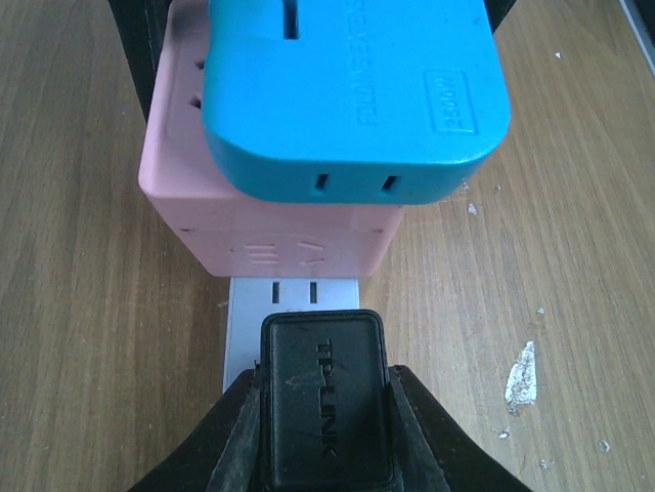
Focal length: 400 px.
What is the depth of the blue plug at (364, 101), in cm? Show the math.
True size ≈ 5.5 cm
Edges: (203, 101), (508, 101)
Size in pixels = 508 - 203 = 305 px
Distance from the camera = focal length × true size / size in pixels = 400 × 5.5 / 305 = 7.2 cm
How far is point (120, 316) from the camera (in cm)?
15.2
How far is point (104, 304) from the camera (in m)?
0.15
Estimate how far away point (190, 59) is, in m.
0.09
